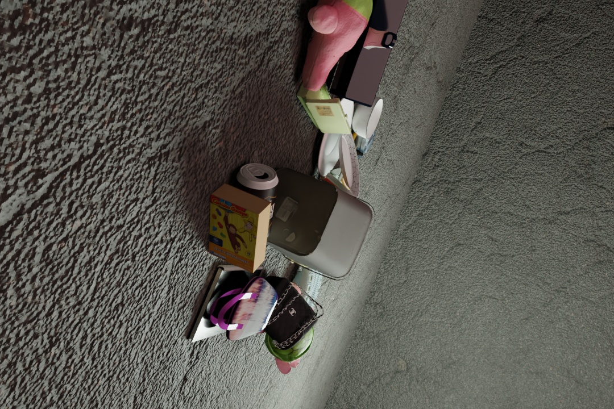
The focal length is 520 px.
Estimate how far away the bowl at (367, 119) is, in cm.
139.4
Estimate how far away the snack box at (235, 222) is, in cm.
86.8
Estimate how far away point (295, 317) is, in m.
1.152
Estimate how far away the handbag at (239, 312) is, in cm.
102.7
